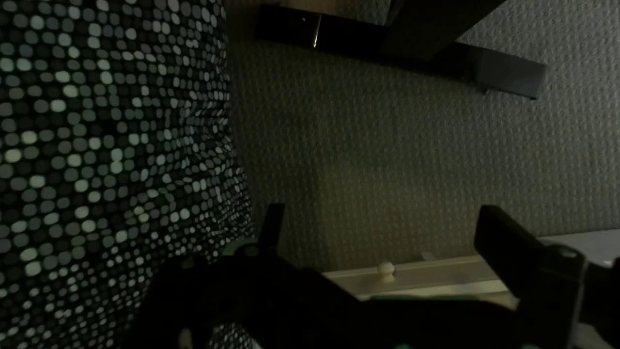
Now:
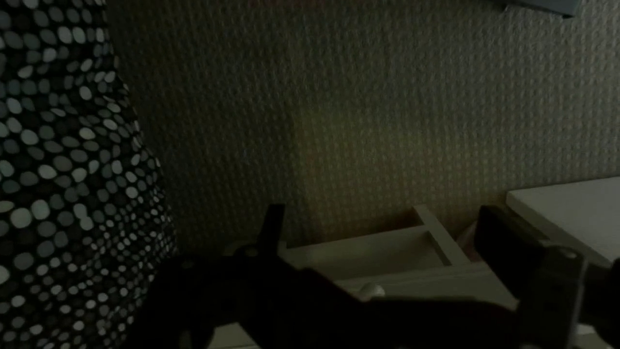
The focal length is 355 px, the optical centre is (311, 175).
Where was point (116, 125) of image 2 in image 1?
[229, 149]
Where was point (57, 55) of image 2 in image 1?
[212, 105]
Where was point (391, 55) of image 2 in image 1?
[398, 125]
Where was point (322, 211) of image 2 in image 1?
[340, 254]
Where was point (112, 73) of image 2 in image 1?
[226, 120]
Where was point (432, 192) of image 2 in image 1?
[436, 240]
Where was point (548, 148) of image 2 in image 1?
[533, 204]
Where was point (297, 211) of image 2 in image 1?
[318, 253]
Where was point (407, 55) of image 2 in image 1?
[410, 126]
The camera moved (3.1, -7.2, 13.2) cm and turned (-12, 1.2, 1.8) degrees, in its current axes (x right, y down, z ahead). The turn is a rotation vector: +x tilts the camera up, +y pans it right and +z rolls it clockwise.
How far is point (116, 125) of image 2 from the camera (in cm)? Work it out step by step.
In image 1: (229, 149)
Lens distortion: small
Without the rotation = (229, 149) rotated by (12, -1.2, -1.8) degrees = (216, 74)
Shift in x = 216 - 116 = 100 px
Pixels from centre = 216 - 311 = -95 px
Depth = (focal length * move right - pixels from centre * move ahead) / shift = (355 * 3.1 - (-95) * 13.2) / 100 = (1100.5 - (-1254)) / 100 = 2354.5 / 100 = 23.5 cm
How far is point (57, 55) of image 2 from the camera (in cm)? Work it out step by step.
In image 1: (212, 105)
Lens distortion: small
Without the rotation = (212, 105) rotated by (12, -1.2, -1.8) degrees = (194, 26)
Shift in x = 194 - 57 = 137 px
Pixels from centre = 194 - 311 = -117 px
Depth = (focal length * move right - pixels from centre * move ahead) / shift = (355 * 3.1 - (-117) * 13.2) / 137 = (1100.5 - (-1544.4)) / 137 = 2644.9 / 137 = 19.3 cm
